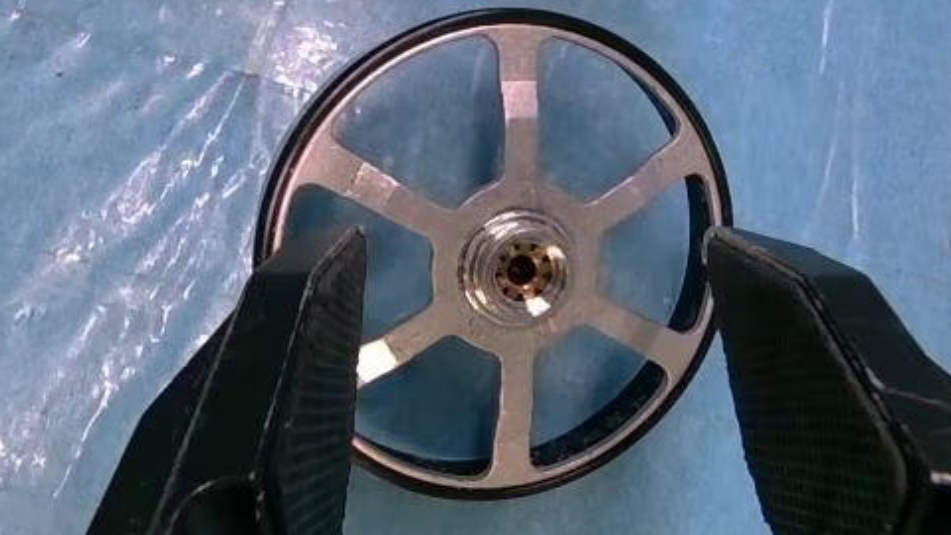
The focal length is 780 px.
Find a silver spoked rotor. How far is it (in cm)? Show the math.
Pixel: (518, 254)
Edges: (404, 36), (613, 454)
Size in pixels = √((613 − 404)² + (454 − 36)²) = 467 px
Real size ≈ 8.1 cm
Depth = focal length × real size ÷ size in pixels = 780 × 8.1 ÷ 467 = 13.5 cm
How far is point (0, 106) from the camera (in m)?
0.14
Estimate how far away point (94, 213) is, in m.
0.14
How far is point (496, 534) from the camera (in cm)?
14.2
